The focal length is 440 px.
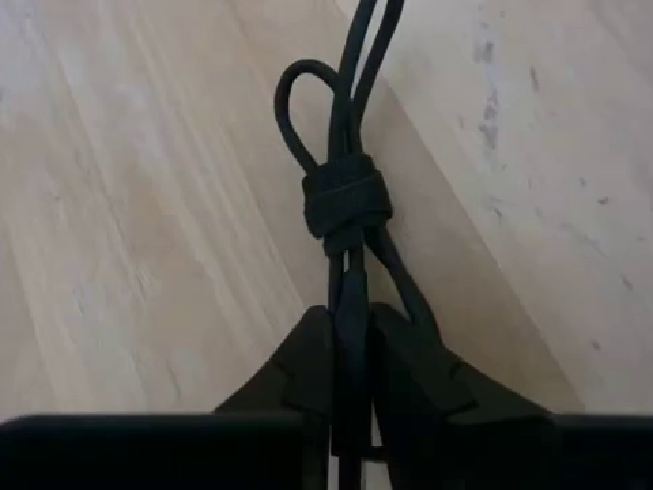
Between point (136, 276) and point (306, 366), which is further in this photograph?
point (136, 276)

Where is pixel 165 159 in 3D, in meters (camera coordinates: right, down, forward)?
(-0.039, -0.021, 0.106)

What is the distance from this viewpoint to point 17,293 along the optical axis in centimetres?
11.3

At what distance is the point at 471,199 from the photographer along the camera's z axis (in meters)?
0.090

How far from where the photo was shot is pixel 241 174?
104 millimetres

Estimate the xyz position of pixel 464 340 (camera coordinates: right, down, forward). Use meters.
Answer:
(0.028, 0.019, 0.090)

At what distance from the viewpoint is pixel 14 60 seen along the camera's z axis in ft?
0.386

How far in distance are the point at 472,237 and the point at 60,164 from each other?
10.4 cm

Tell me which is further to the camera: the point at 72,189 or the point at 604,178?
the point at 72,189

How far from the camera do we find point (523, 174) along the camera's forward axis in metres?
0.089

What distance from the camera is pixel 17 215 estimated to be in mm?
115

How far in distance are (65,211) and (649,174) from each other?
131 millimetres

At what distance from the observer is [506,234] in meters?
0.089

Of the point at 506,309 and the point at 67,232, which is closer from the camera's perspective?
the point at 506,309

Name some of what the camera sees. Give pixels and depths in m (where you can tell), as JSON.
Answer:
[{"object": "wooden counter", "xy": [110, 204], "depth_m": 0.108}, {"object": "black cable", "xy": [342, 204]}]

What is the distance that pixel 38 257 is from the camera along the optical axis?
0.112m

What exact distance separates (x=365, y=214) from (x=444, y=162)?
0.063 feet
